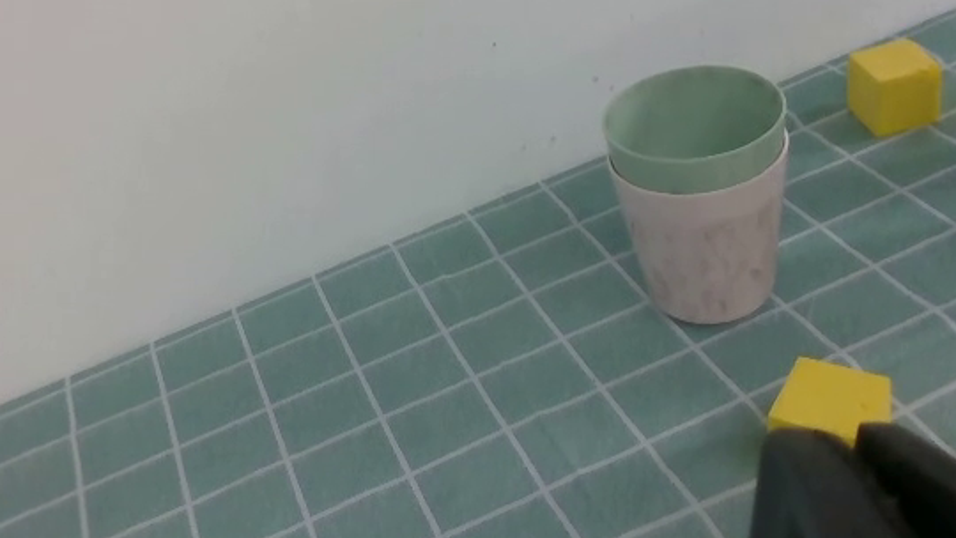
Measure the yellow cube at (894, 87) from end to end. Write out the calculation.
Actual size ≈ 5.1 cm
Edge pixels: (883, 45), (905, 129)
Size in the image = √((905 − 883)² + (129 − 45)²) = 87 px
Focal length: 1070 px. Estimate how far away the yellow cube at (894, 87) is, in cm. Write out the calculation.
Depth = focal length × actual size / size in the image = 1070 × 5.1 / 87 = 62.7 cm
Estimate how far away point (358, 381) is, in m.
0.565
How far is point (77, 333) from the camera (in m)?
0.623
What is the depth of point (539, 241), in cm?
62.9
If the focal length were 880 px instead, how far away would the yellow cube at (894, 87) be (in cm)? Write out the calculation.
Depth = focal length × actual size / size in the image = 880 × 5.1 / 87 = 51.6 cm
